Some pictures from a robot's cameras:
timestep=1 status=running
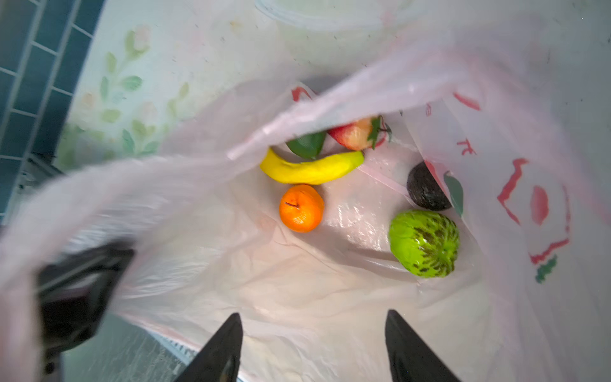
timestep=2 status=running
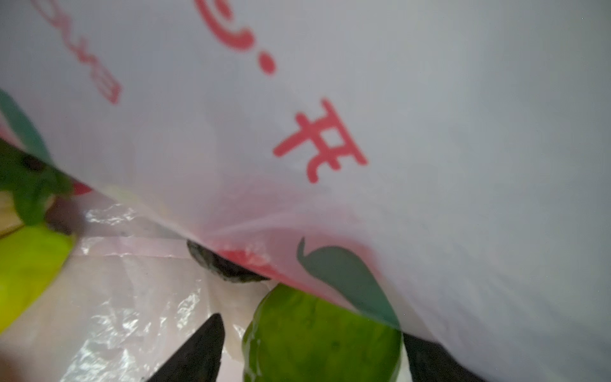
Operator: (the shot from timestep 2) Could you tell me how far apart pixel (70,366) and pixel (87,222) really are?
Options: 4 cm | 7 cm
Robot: 7 cm
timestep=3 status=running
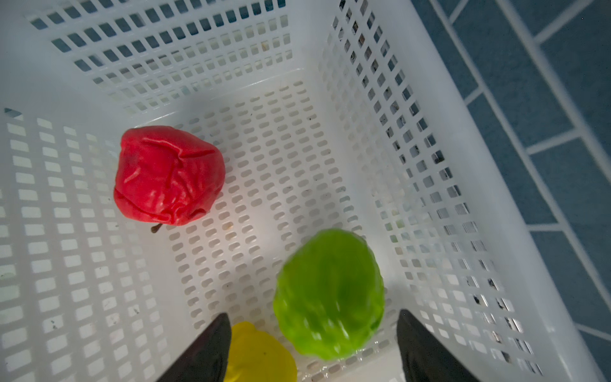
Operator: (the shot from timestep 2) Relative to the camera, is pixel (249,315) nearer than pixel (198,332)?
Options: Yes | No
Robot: No
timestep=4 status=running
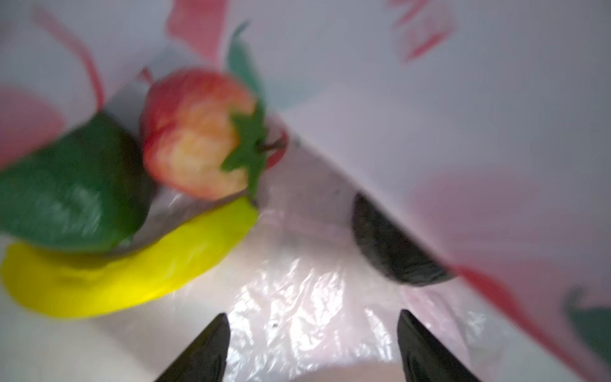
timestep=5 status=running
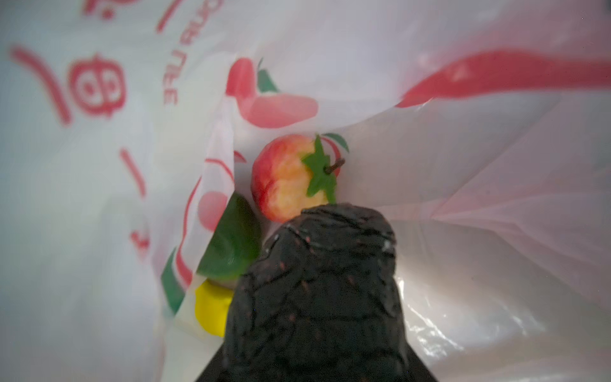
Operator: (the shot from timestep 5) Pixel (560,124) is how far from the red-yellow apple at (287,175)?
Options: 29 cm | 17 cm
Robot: 17 cm
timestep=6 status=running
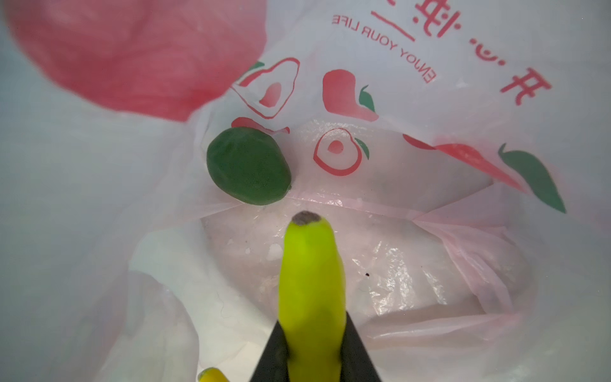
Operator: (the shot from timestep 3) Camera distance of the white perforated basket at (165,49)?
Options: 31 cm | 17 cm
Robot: 17 cm
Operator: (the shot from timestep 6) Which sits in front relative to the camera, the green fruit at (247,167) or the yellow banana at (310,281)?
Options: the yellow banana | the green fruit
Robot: the yellow banana
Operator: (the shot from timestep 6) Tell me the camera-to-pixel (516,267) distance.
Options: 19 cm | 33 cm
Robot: 19 cm
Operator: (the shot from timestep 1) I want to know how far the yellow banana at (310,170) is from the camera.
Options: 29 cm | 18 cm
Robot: 29 cm
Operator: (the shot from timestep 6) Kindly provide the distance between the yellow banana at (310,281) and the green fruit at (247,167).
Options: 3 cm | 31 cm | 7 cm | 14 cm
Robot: 14 cm
